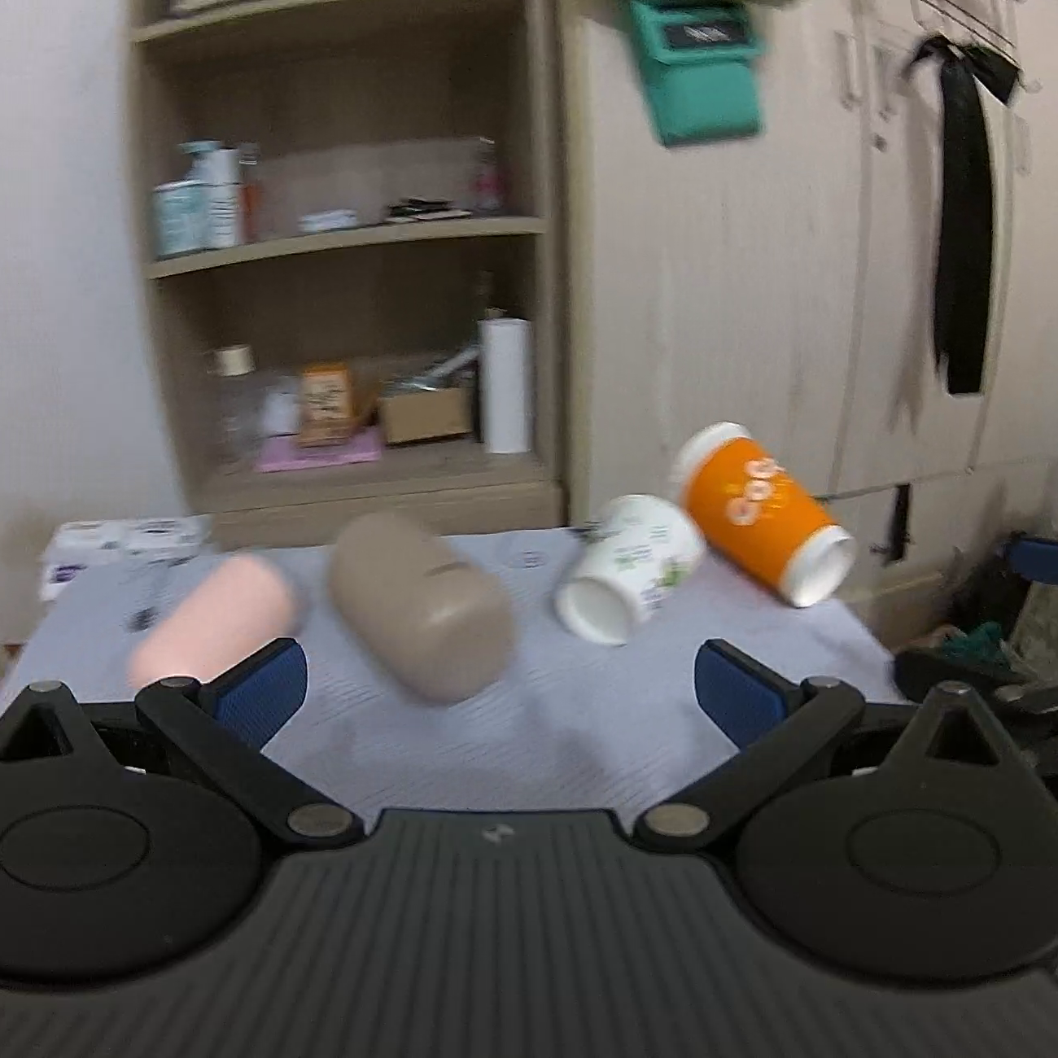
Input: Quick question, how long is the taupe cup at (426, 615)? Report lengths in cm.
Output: Around 12.1 centimetres, longest side.
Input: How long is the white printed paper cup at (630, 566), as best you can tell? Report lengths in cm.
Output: close to 10.3 centimetres
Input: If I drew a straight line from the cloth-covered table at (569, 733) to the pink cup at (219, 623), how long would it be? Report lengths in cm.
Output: The distance is about 19.4 centimetres.
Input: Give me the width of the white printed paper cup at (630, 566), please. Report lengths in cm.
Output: It's about 5.8 centimetres across.
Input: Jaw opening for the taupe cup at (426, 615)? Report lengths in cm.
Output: Something like 7.3 centimetres.
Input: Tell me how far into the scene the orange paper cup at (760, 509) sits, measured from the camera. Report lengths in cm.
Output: Roughly 38.6 centimetres.
